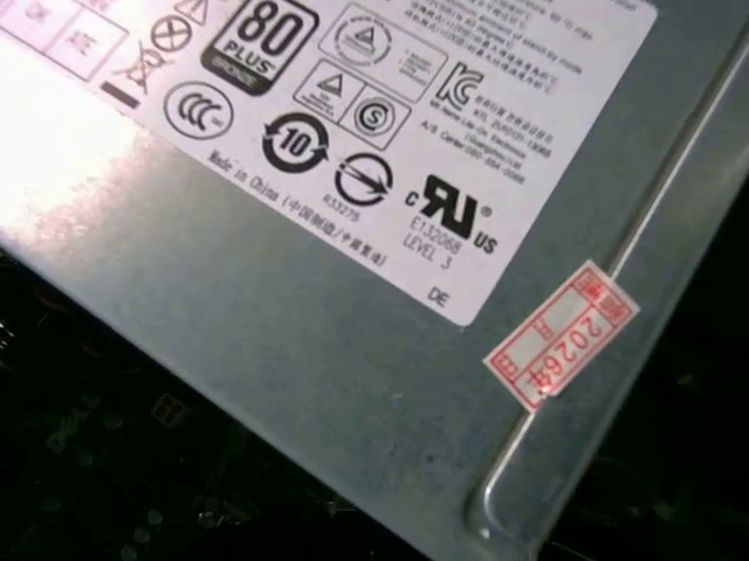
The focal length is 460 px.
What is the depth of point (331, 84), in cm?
5.0
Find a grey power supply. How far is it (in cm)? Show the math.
Location: (352, 293)
Edges: (48, 280), (688, 280)
Size in pixels = 688 - 48 = 640 px
Physical size ≈ 6.4 cm
Distance from the camera = focal length · physical size / size in pixels = 460 · 6.4 / 640 = 4.6 cm
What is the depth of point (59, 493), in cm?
17.3
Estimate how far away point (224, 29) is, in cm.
5.1
